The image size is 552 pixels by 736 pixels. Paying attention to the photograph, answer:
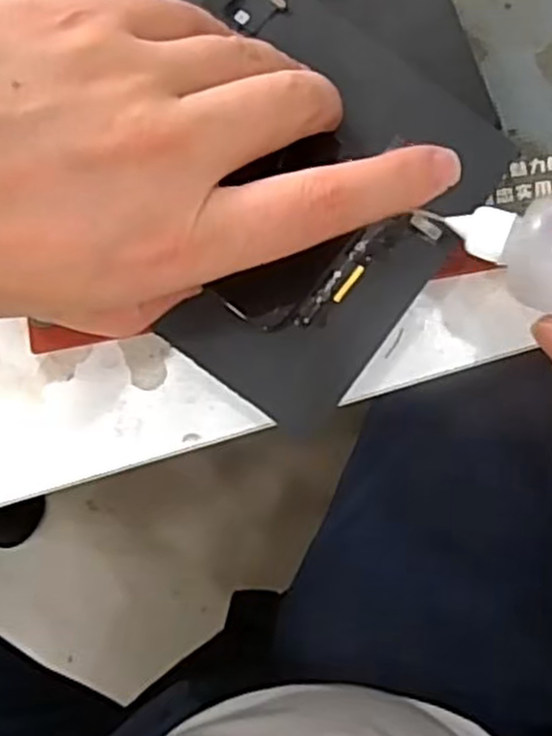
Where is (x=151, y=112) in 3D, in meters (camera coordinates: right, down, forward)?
(-0.029, -0.059, 0.175)

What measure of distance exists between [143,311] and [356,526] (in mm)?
340

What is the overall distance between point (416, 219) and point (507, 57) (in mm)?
86

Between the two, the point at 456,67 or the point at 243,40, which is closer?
the point at 243,40

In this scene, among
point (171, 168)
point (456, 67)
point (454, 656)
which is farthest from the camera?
point (454, 656)

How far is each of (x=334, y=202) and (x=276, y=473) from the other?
861 millimetres

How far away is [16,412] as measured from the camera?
29.9cm

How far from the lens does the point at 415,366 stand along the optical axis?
0.946ft

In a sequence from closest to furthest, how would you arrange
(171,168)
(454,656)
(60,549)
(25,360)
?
(171,168) < (25,360) < (454,656) < (60,549)

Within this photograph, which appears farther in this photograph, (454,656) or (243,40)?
(454,656)

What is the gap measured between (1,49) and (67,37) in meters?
0.015

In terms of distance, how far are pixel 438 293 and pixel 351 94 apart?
0.081 m

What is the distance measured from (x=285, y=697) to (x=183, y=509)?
621 millimetres

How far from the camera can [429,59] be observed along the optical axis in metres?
0.261

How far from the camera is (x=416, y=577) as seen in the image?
1.658ft

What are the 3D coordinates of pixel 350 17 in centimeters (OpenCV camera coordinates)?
(2.6, -12.6, 26.2)

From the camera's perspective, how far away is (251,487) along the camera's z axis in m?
1.039

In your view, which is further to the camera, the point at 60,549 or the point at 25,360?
the point at 60,549

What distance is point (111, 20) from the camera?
180mm

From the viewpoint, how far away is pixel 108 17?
0.181 m

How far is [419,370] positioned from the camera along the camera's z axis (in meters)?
0.288

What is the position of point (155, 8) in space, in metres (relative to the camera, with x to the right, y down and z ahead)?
(-0.032, -0.094, 0.193)

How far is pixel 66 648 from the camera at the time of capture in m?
1.023
